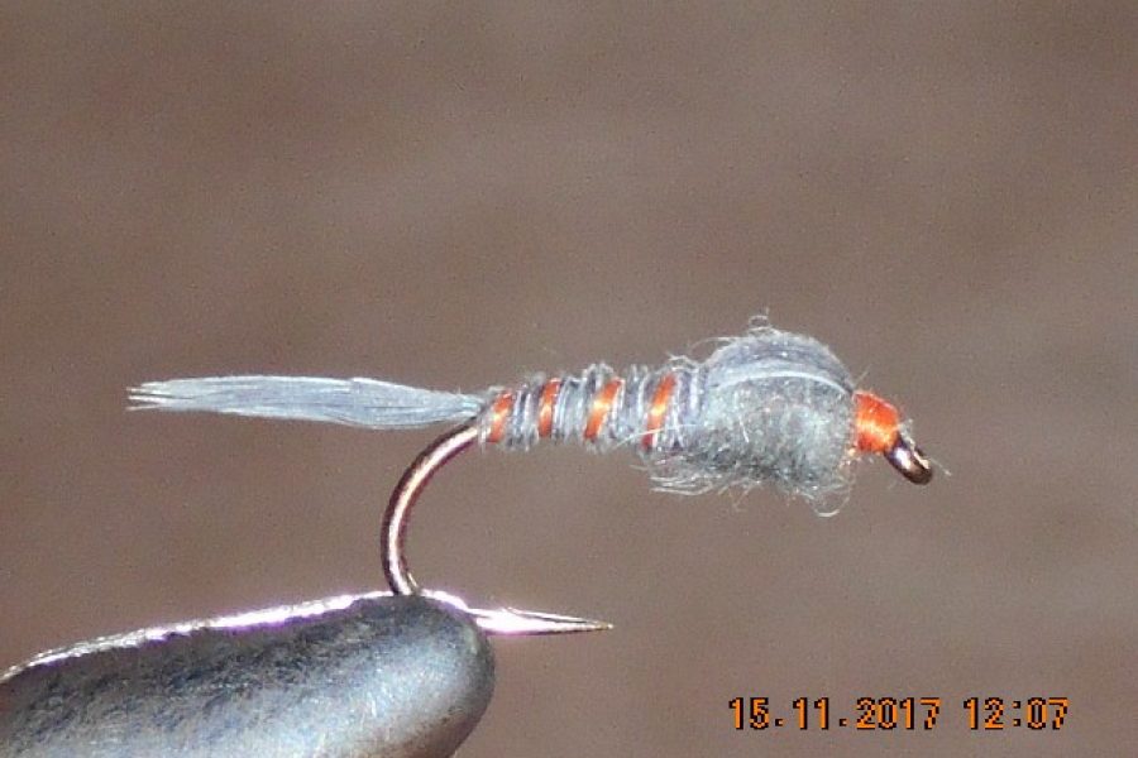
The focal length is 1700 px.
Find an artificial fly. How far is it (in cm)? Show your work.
Position in the image: (605, 411)
Edge pixels: (137, 404), (908, 430)
Apparent span = sqrt((908 - 137)^2 + (430 - 404)^2) = 771 px
Physical span ≈ 1.6 cm
Distance from the camera = focal length * physical span / apparent span = 1700 * 1.6 / 771 = 3.5 cm
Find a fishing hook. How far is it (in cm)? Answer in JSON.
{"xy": [400, 538], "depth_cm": 3.5}
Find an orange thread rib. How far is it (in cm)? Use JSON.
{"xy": [658, 409], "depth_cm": 3.5}
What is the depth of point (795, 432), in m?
0.034
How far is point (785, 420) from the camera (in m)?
0.034
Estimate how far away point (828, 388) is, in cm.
3.4
